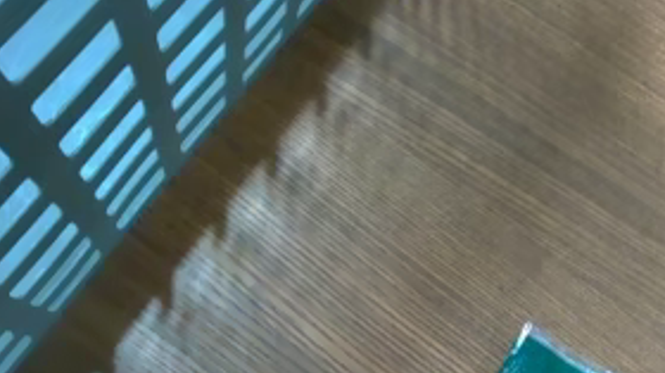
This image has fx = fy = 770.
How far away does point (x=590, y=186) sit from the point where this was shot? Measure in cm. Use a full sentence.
From the lens, point (x=590, y=186) is about 35.0 centimeters away.

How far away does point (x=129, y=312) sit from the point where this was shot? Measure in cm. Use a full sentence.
From the lens, point (x=129, y=312) is about 32.9 centimeters away.

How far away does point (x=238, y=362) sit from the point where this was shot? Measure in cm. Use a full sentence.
From the lens, point (x=238, y=362) is about 32.3 centimeters away.

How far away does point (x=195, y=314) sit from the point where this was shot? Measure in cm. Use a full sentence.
From the lens, point (x=195, y=314) is about 32.9 centimeters away.

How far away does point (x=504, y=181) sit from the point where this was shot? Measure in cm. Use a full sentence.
From the lens, point (x=504, y=181) is about 35.0 centimeters away.

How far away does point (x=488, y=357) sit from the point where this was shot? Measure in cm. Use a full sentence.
From the lens, point (x=488, y=357) is about 32.3 centimeters away.

